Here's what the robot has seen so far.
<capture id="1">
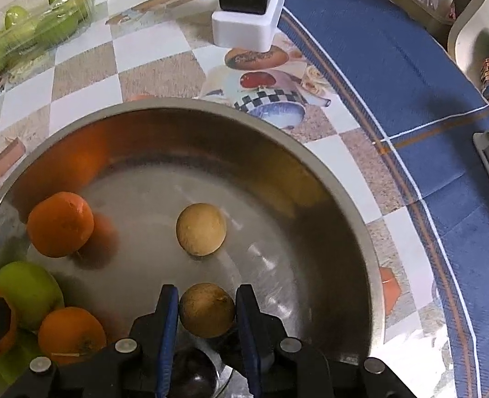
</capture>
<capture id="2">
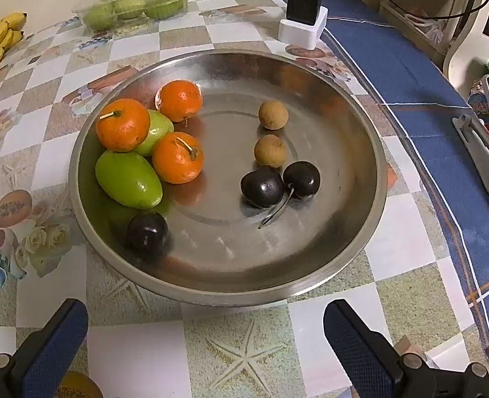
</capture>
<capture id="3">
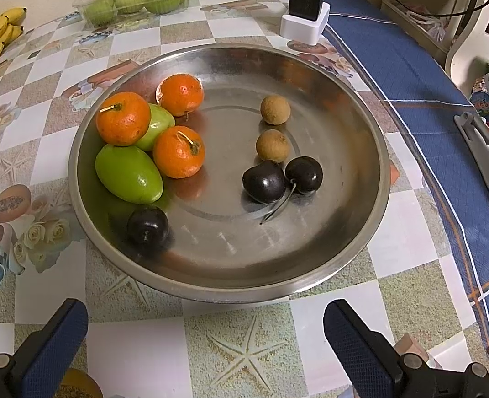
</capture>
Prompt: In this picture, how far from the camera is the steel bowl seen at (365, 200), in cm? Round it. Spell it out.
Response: Eighteen centimetres.

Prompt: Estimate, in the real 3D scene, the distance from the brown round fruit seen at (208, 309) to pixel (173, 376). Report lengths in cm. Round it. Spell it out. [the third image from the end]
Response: Four centimetres.

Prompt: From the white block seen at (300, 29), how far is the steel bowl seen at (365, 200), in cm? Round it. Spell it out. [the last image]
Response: Twenty-four centimetres.

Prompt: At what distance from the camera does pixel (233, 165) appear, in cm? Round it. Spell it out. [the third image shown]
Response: Twenty-one centimetres.

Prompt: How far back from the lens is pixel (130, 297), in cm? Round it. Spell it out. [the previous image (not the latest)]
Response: Sixteen centimetres.

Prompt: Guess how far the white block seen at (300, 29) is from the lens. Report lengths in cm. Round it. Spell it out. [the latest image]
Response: Thirty centimetres.

